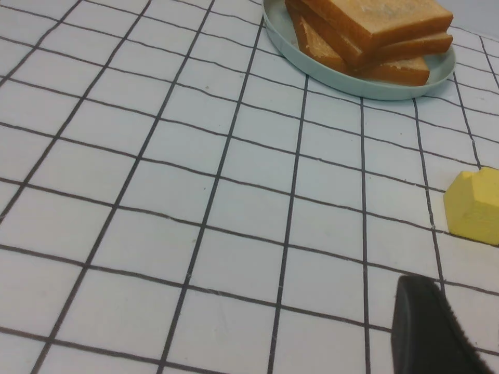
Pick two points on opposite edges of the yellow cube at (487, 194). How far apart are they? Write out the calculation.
True size ≈ 4.8 cm
Edges: (475, 240), (494, 169)
Size in the image = √((494 - 475)² + (240 - 169)²) = 73 px
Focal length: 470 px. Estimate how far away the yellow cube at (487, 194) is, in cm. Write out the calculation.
Depth = focal length × true size / size in the image = 470 × 4.8 / 73 = 30.9 cm
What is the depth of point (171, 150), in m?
0.29
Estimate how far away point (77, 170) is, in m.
0.26
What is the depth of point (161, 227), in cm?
24.9
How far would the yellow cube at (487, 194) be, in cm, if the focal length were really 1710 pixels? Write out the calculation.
Depth = focal length × true size / size in the image = 1710 × 4.8 / 73 = 112.4 cm
